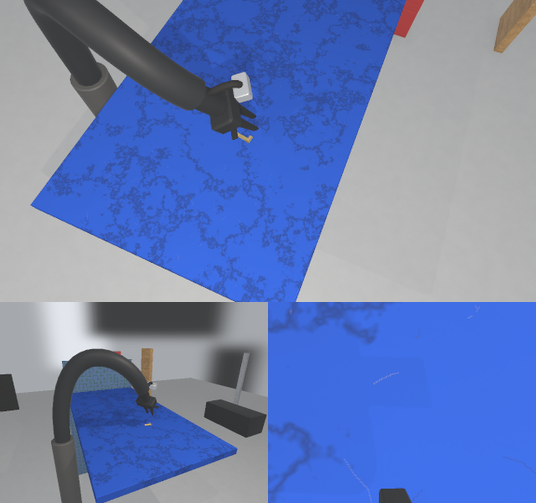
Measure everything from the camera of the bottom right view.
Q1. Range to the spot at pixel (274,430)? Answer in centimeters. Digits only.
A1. 20.4

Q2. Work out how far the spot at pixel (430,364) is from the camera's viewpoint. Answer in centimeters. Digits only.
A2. 21.3

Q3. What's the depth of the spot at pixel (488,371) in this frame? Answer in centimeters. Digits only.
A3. 21.3

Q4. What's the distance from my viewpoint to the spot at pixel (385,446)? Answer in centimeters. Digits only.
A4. 20.4

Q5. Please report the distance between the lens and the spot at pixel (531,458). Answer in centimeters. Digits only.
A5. 20.4

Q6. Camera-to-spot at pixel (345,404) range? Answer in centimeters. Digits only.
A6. 20.8

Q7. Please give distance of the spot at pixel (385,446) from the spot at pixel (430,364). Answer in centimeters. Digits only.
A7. 3.1

